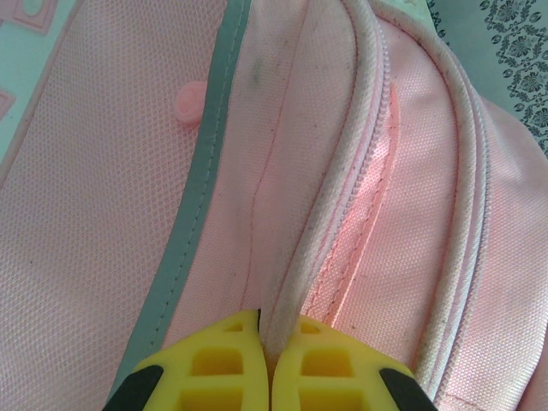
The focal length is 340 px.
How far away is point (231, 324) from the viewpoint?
8.2cm

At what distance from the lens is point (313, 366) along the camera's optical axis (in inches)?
2.81

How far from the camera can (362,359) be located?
0.066 m

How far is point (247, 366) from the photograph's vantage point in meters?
0.065

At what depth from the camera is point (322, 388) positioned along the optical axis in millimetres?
58

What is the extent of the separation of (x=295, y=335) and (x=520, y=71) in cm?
65.5

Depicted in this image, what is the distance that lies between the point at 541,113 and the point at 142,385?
2.213 ft

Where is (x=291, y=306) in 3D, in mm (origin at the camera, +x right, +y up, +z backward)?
(5, -22, -76)

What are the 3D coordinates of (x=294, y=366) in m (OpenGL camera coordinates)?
(0.005, -0.031, -0.065)

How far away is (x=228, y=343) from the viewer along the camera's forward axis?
0.238ft

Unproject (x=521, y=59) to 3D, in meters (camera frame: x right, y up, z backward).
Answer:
(0.402, 0.236, -0.528)

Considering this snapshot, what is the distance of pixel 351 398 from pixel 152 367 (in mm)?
37

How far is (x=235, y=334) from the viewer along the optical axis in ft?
0.251

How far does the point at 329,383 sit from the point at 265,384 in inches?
0.44

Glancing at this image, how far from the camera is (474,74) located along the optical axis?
0.590 meters

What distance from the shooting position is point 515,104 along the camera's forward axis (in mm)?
551

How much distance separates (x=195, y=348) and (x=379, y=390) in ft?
0.121
